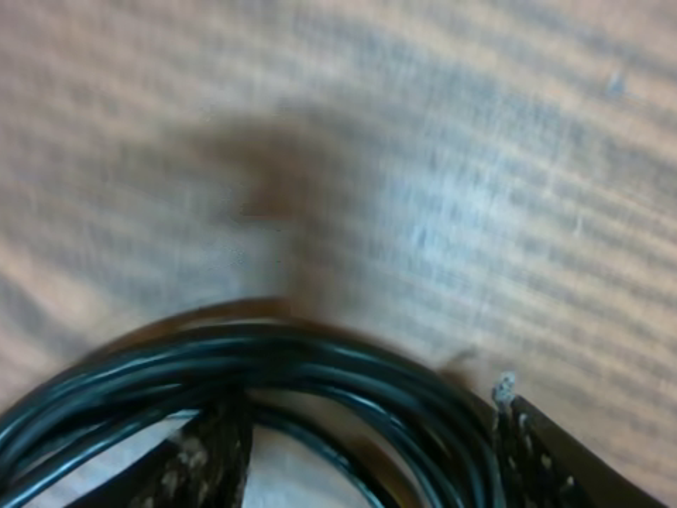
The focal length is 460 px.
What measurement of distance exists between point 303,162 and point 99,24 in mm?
52

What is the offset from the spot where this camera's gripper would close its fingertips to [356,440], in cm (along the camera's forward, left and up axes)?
(1.0, 0.4, -0.9)

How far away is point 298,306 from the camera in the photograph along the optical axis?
106mm

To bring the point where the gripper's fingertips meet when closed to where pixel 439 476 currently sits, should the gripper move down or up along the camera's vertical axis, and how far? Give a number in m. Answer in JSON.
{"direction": "down", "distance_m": 0.017}

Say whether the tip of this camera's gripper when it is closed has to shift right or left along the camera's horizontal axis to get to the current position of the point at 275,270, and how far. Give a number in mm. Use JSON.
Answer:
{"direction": "left", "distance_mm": 22}

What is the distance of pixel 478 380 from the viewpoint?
10.8 centimetres

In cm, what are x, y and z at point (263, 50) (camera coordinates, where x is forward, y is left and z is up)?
(10.4, 1.7, 4.5)

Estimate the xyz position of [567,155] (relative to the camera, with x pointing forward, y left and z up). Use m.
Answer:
(0.107, -0.056, 0.024)

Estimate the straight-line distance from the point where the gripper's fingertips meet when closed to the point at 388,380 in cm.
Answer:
1.0

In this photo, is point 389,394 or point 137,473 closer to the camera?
point 137,473

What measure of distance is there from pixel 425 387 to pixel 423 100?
0.216 feet

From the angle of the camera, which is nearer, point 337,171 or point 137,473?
point 137,473

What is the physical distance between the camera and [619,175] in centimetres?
10.8

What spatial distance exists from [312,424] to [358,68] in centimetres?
8.1

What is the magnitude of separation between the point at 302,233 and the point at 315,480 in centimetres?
5.7

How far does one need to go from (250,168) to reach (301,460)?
6.7 centimetres

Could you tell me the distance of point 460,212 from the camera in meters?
0.11

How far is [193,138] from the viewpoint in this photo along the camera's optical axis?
0.10 metres

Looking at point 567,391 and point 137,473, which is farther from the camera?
point 567,391

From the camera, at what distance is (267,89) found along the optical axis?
104mm

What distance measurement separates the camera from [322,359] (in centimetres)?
10.1

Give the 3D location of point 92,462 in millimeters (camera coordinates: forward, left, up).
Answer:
(105, 53, -45)

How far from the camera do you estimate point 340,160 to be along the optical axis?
0.10m

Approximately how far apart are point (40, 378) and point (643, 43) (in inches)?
6.36

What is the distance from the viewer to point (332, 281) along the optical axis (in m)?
0.11
